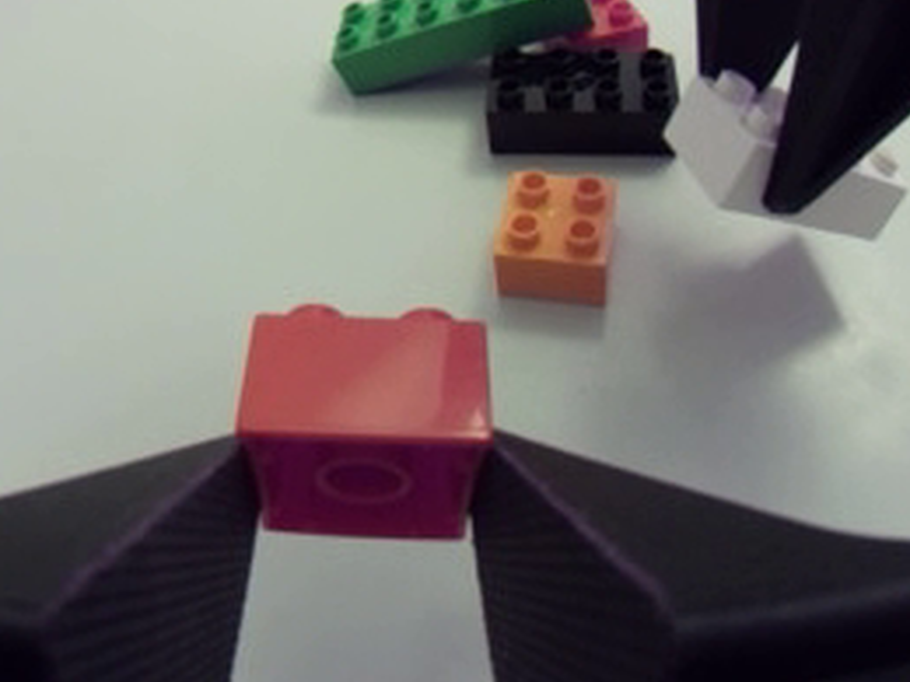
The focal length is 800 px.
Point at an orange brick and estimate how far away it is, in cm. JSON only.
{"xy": [554, 229], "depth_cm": 21.3}
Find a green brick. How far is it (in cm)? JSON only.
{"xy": [477, 12], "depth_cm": 26.1}
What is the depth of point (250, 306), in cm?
24.4
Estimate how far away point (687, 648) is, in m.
0.04
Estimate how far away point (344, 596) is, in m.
0.18
